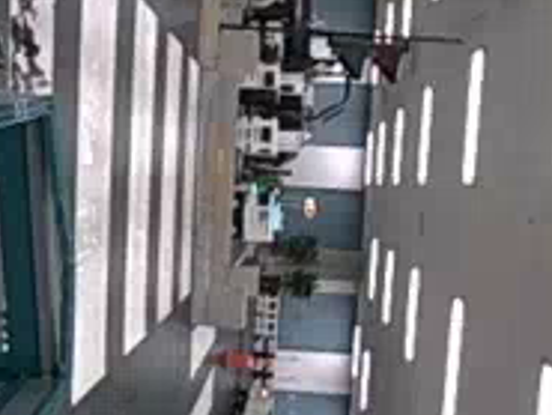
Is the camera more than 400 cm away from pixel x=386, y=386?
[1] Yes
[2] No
1

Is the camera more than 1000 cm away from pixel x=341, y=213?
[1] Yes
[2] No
1

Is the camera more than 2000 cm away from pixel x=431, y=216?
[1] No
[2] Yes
1

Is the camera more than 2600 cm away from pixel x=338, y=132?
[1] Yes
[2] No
2

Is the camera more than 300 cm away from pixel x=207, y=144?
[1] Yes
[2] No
1

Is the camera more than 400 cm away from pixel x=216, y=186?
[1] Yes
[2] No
1

